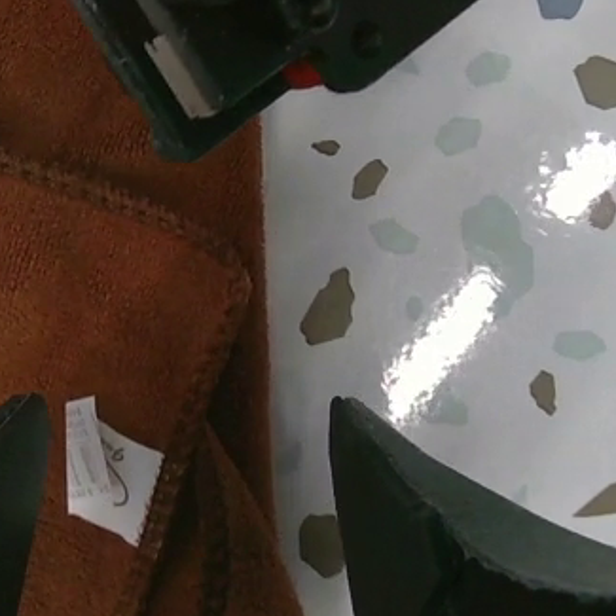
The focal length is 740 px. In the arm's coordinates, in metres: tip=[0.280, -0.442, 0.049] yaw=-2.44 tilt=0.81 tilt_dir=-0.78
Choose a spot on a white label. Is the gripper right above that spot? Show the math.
White label: at (131, 465)
Going straight down, the gripper lands at: (188, 408)
Gap right in the image: about -0.013 m
Gap up in the image: about -0.014 m
Image right, in the arm's axes = (cos(yaw), sin(yaw)) = (cos(-2.44), sin(-2.44)) = (-0.764, -0.645)
Image up, in the arm's axes = (-sin(yaw), cos(yaw)) = (0.645, -0.764)
Move = gap right * image right + gap up * image up = -0.013 * (-0.764, -0.645) + (-0.014) * (0.645, -0.764) = (0.001, 0.019) m
New position = tip + move = (0.280, -0.442) + (0.001, 0.019) = (0.281, -0.423) m
Distance to move = sqrt(0.001^2 + 0.019^2) = 0.019 m
Lined up (within 0.02 m)? 0.019 < 0.02, so yes
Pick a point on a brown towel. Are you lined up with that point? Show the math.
Brown towel: at (31, 254)
Going straight down, the gripper lands at: (188, 408)
Gap right in the image: about -0.036 m
Gap up in the image: about 0.032 m
Image right, in the arm's axes = (cos(yaw), sin(yaw)) = (cos(-2.44), sin(-2.44)) = (-0.764, -0.645)
Image up, in the arm's axes = (-sin(yaw), cos(yaw)) = (0.645, -0.764)
Move = gap right * image right + gap up * image up = -0.036 * (-0.764, -0.645) + 0.032 * (0.645, -0.764) = (0.048, -0.001) m
New position = tip + move = (0.280, -0.442) + (0.048, -0.001) = (0.328, -0.443) m
Distance to move = sqrt(0.048^2 + (-0.001)^2) = 0.048 m
Lined up (within 0.02 m)? 0.048 >= 0.02, so no
